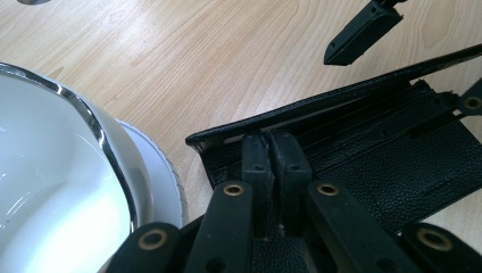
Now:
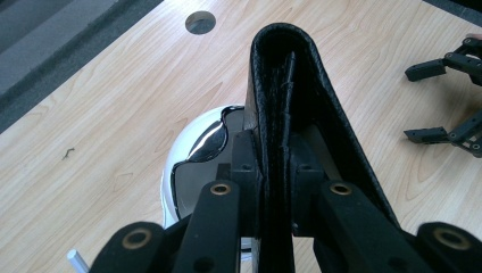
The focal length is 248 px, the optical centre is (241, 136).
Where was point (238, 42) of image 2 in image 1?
[95, 10]
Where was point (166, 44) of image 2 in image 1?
out of view
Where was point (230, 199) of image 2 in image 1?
on the gripper
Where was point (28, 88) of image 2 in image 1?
out of view
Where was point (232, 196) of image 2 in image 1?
on the gripper
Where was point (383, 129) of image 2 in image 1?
hidden
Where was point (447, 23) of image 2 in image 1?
out of view
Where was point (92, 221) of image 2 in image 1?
out of view
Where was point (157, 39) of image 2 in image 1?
out of view
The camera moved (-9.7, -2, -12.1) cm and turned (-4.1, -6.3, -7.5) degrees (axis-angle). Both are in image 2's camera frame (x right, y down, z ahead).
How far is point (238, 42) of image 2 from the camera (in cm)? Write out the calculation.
Match in image 1: (95, 10)
Lens distortion: small
With the camera's turn undone = (95, 10) rotated by (4.1, 6.3, 7.5) degrees = (143, -22)
Parallax in x = 143 - 238 = -95 px
Pixels from centre = 143 - 241 = -98 px
Depth = (focal length * move right - pixels from centre * move ahead) / parallax = (248 * (-9.7) - (-98) * (-12.1)) / (-95) = (-2405.6 - 1185.8) / (-95) = -3591.4 / (-95) = 37.8 cm
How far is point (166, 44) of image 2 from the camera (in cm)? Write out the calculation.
Match in image 1: out of view, so can't triangulate
Depth by eye: about 37.9 cm
